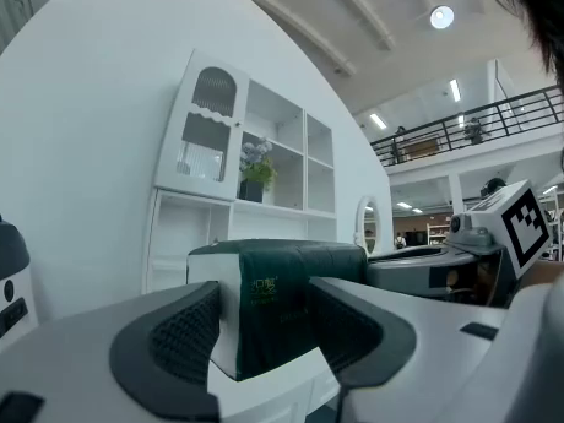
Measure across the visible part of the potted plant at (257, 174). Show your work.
Actual size ≈ 26.6 cm
Opposite edges: (257, 201), (259, 142)
Apparent size = √((259 - 257)² + (201 - 142)²) = 59 px
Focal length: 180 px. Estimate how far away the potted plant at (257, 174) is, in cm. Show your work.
Depth = focal length · actual size / apparent size = 180 · 26.6 / 59 = 81.2 cm
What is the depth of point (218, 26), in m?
1.090
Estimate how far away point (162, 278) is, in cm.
70.5
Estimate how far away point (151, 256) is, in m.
0.522
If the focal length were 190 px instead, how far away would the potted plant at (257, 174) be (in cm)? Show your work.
Depth = focal length · actual size / apparent size = 190 · 26.6 / 59 = 85.7 cm
